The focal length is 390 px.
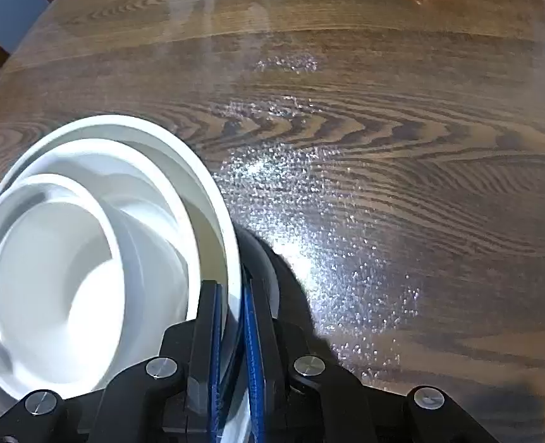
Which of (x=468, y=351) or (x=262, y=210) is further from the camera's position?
(x=262, y=210)

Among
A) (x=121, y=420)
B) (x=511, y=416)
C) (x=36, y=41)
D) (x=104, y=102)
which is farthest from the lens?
(x=36, y=41)

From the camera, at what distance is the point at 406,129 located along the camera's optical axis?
206 mm

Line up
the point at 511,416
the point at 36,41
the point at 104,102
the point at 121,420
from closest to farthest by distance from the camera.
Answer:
the point at 121,420, the point at 511,416, the point at 104,102, the point at 36,41

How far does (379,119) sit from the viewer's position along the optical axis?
212 mm

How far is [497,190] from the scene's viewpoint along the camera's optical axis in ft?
0.602

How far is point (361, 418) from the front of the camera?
6.7cm

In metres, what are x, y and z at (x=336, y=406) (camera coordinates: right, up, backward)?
(0.013, -0.037, -0.071)

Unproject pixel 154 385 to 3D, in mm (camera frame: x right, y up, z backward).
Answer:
(-23, -34, -73)

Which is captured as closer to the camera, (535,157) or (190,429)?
(190,429)

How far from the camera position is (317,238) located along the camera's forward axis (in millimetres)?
195

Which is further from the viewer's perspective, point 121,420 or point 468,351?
point 468,351

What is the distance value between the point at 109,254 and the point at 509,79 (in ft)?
0.818

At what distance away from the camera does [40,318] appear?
0.473 ft

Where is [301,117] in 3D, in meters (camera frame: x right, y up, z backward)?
(0.018, 0.061, -0.223)

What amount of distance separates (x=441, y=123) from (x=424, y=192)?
4.5 centimetres

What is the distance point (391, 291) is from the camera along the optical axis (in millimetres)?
179

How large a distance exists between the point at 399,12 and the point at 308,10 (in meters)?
0.067

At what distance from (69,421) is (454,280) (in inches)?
6.65

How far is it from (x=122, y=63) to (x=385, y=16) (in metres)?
0.205

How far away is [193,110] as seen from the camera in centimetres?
24.1

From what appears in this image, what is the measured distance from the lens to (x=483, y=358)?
0.157m

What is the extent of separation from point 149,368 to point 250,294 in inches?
1.63
